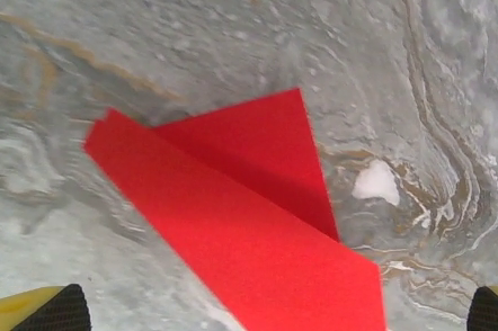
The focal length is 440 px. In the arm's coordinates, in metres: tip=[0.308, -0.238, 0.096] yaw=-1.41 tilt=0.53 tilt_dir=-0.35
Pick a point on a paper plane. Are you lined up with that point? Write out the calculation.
Paper plane: pixel (266, 257)
Going straight down, the gripper lands at: (223, 240)
Error right in the image ≈ 0.016 m
Error up in the image ≈ -0.007 m
Image right, in the arm's axes = (cos(yaw), sin(yaw)) = (cos(-1.41), sin(-1.41)) = (0.160, -0.987)
Image up, in the arm's axes = (-sin(yaw), cos(yaw)) = (0.987, 0.160)
Move = error right × image right + error up × image up = 0.016 × (0.160, -0.987) + (-0.007) × (0.987, 0.160) = (-0.004, -0.017) m
New position = tip + move = (0.308, -0.238) + (-0.004, -0.017) = (0.304, -0.255) m
Distance to move = √((-0.004)² + (-0.017)²) = 0.017 m
Lined up (within 0.02 m)? 0.017 < 0.02, so yes
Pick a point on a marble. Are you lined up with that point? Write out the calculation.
Marble: pixel (376, 181)
Going straight down, the gripper lands at: (223, 240)
Error right in the image ≈ 0.065 m
Error up in the image ≈ 0.020 m
Image right, in the arm's axes = (cos(yaw), sin(yaw)) = (cos(-1.41), sin(-1.41)) = (0.160, -0.987)
Image up, in the arm's axes = (-sin(yaw), cos(yaw)) = (0.987, 0.160)
Move = error right × image right + error up × image up = 0.065 × (0.160, -0.987) + 0.020 × (0.987, 0.160) = (0.030, -0.061) m
New position = tip + move = (0.308, -0.238) + (0.030, -0.061) = (0.338, -0.299) m
Distance to move = √(0.030² + (-0.061)²) = 0.068 m
Lined up (within 0.02 m)? 0.068 ≥ 0.02, so no
